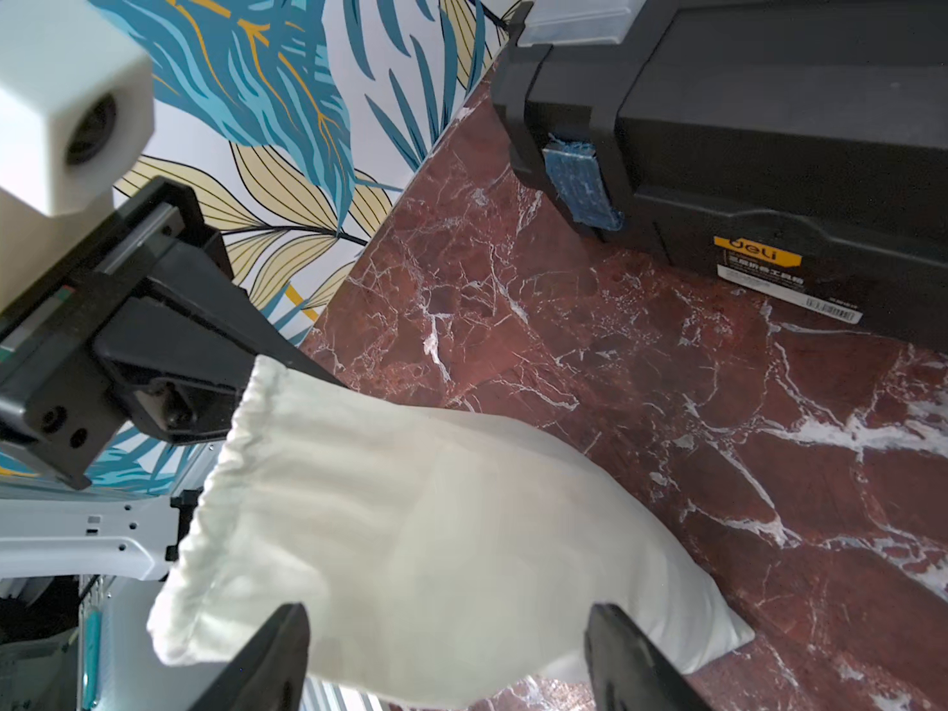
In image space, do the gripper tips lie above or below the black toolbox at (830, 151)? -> Below.
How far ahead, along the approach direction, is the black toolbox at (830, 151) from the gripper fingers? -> Approx. 13.8 cm.
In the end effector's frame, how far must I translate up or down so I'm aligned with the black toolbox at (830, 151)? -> Up: 8.7 cm.
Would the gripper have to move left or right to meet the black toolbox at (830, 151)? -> Right.
